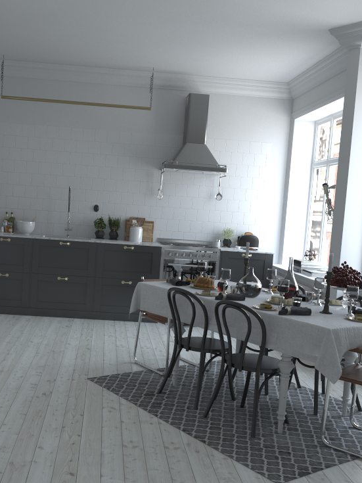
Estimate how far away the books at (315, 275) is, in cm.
695.8
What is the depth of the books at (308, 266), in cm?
732.2
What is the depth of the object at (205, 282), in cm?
506.7
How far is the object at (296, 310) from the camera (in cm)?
400.6
